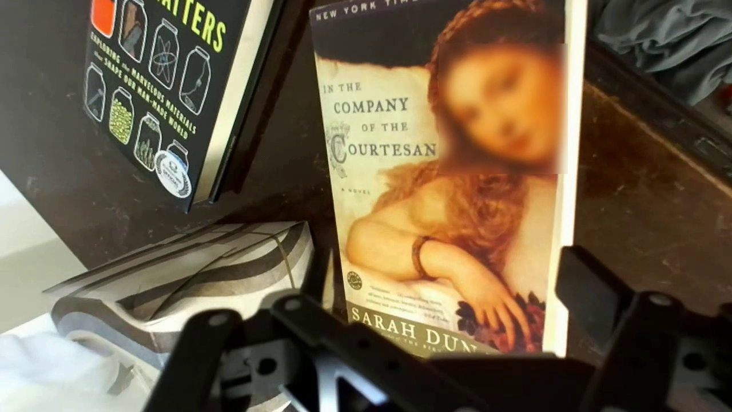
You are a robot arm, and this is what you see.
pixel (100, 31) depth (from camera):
12.4 in.
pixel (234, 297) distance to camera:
9.6 in.
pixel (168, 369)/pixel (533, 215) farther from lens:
Pixel (533, 215).
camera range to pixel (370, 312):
10.4 in.
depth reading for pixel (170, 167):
12.8 in.
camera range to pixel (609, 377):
3.1 in.
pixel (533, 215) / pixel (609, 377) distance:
4.8 in.
